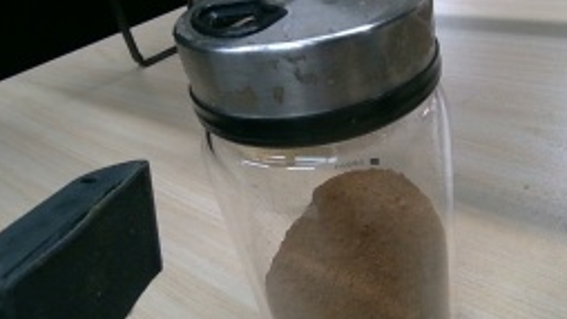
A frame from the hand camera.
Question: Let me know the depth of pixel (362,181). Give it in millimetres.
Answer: roughly 97 millimetres

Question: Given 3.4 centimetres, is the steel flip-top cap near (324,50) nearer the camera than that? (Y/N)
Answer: N

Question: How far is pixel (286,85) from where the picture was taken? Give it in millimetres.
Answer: roughly 85 millimetres

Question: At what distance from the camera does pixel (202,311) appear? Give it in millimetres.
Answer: roughly 183 millimetres

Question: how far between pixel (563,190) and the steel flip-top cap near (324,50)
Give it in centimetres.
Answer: roughly 16 centimetres

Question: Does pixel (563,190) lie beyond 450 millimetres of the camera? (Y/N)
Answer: N

